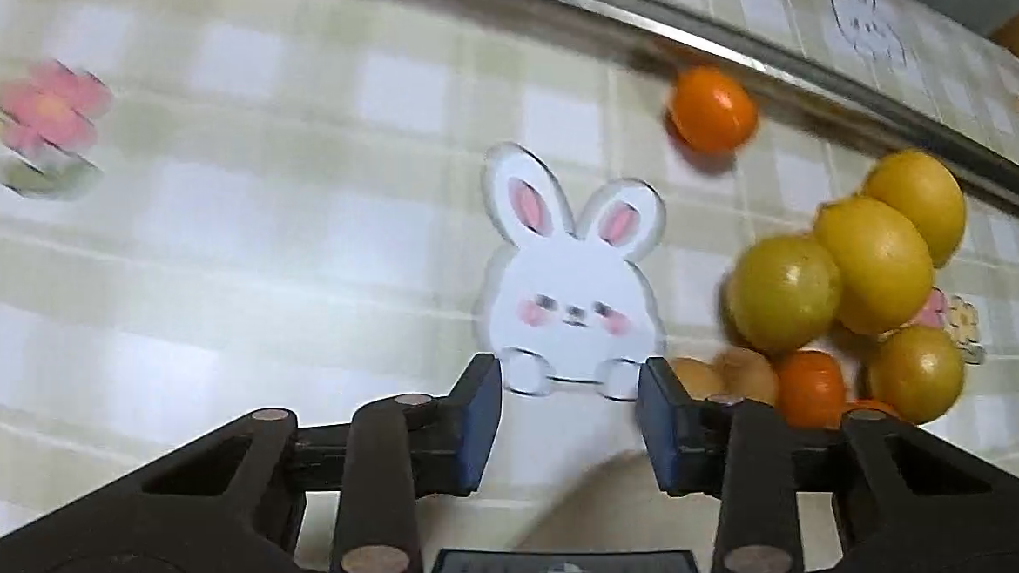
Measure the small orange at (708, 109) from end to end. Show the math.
True size ~ 4.0 cm
Edge pixels: (677, 78), (742, 143)
Size in the image = sqrt((742 - 677)**2 + (143 - 78)**2) = 92 px
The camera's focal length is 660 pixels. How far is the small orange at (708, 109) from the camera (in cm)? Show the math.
Depth = focal length * true size / size in the image = 660 * 4.0 / 92 = 28.7 cm
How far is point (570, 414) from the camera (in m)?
0.219
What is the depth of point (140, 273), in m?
0.179
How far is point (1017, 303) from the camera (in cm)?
36.1
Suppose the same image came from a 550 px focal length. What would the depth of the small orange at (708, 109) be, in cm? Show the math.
Depth = focal length * true size / size in the image = 550 * 4.0 / 92 = 23.9 cm
